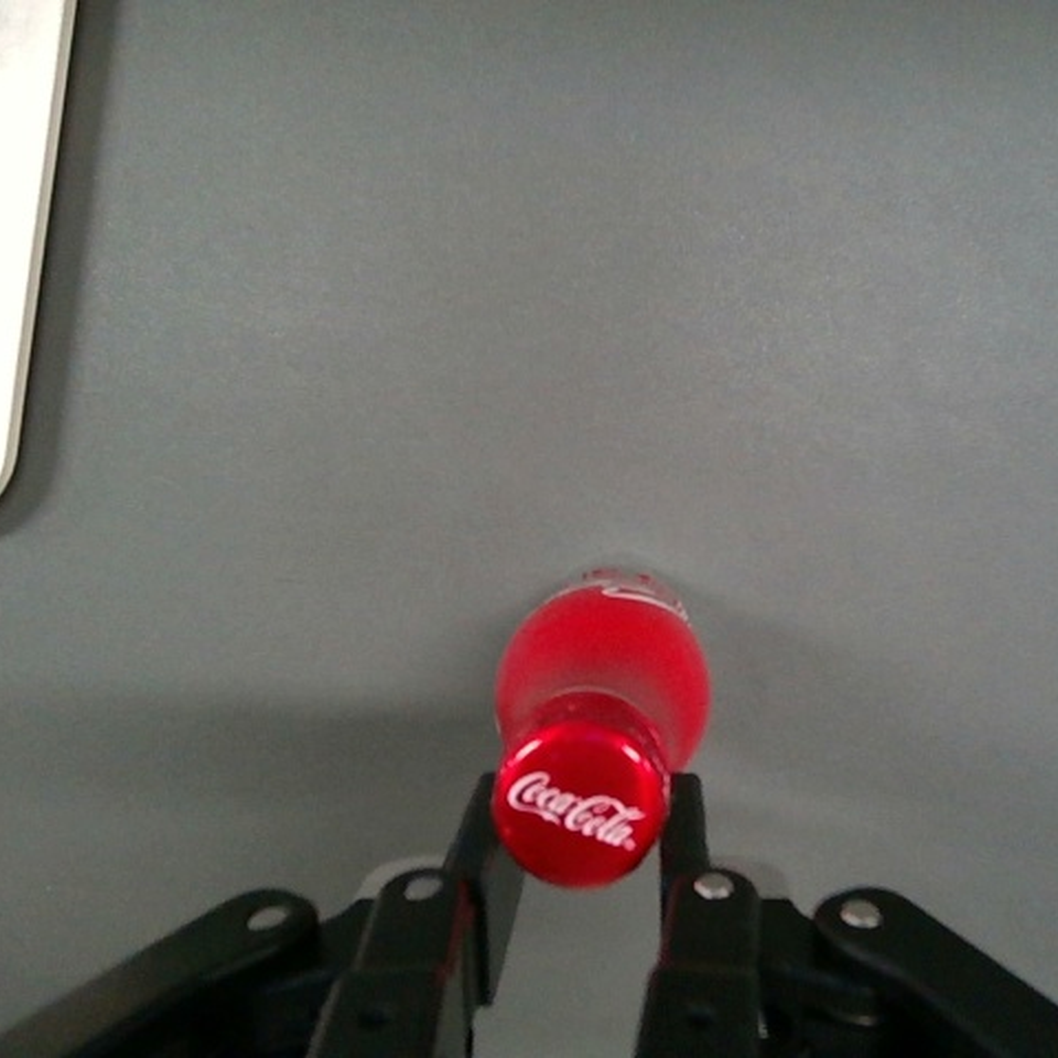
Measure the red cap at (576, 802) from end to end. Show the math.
Actual size ≈ 2.5 cm
Endpoints: (544, 877), (612, 724)
Size in pixels = sqrt((612 - 544)^2 + (877 - 724)^2) = 167 px
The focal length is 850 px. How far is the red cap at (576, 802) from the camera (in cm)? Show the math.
Distance from the camera = focal length * actual size / size in pixels = 850 * 2.5 / 167 = 12.7 cm
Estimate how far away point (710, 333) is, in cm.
30.3
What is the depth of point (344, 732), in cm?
30.8
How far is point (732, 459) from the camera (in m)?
0.304
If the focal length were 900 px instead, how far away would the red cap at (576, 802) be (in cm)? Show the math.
Distance from the camera = focal length * actual size / size in pixels = 900 * 2.5 / 167 = 13.5 cm
